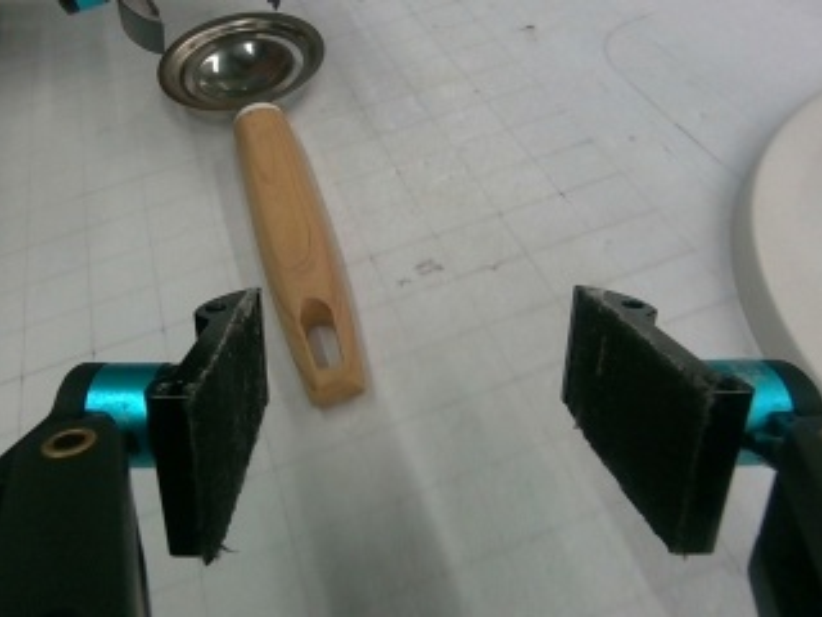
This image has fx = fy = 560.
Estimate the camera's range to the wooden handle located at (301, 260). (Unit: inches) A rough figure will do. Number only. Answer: 7
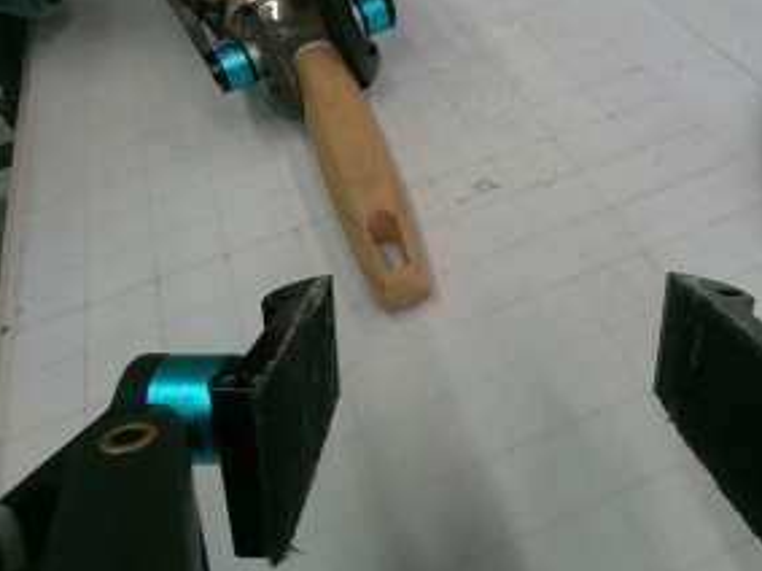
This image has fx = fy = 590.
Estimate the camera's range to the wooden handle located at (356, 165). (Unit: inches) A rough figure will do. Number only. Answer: 7
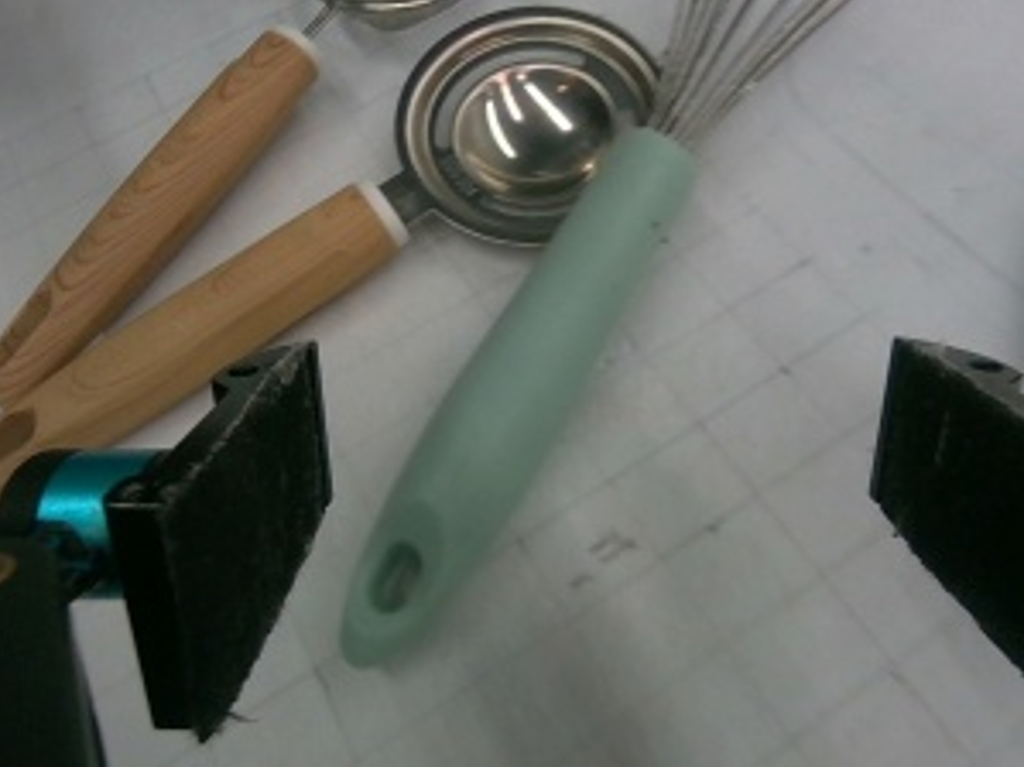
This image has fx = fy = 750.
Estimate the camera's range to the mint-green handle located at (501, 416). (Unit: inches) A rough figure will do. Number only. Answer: 6
